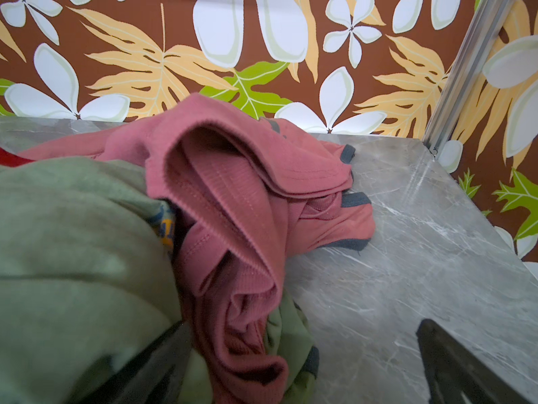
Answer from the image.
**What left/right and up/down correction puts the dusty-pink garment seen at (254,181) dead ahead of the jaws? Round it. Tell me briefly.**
2 cm left and 4 cm up to line up with the dusty-pink garment seen at (254,181).

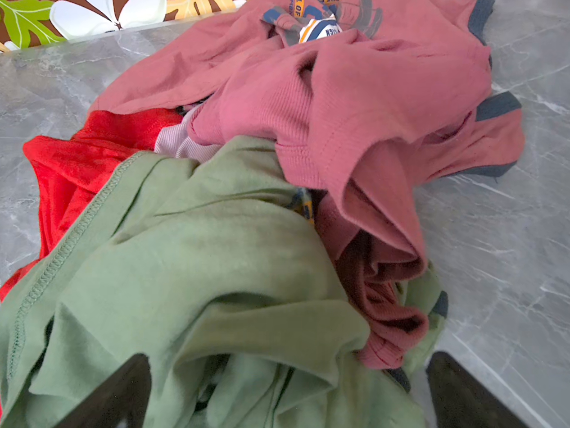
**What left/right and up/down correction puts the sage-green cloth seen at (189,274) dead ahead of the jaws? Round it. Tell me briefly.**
4 cm left and 1 cm up to line up with the sage-green cloth seen at (189,274).

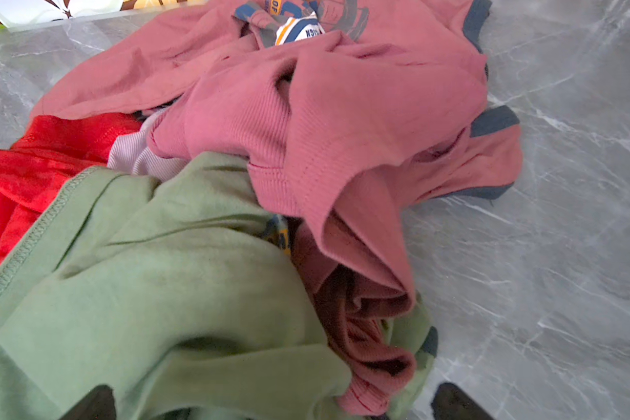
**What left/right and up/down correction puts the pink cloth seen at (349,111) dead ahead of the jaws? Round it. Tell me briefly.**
3 cm right and 6 cm up to line up with the pink cloth seen at (349,111).

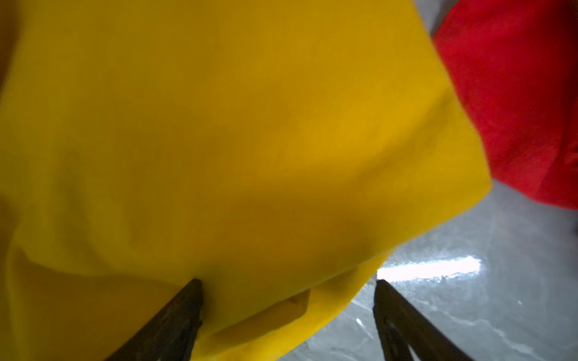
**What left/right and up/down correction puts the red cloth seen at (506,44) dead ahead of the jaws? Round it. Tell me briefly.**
11 cm right and 10 cm up to line up with the red cloth seen at (506,44).

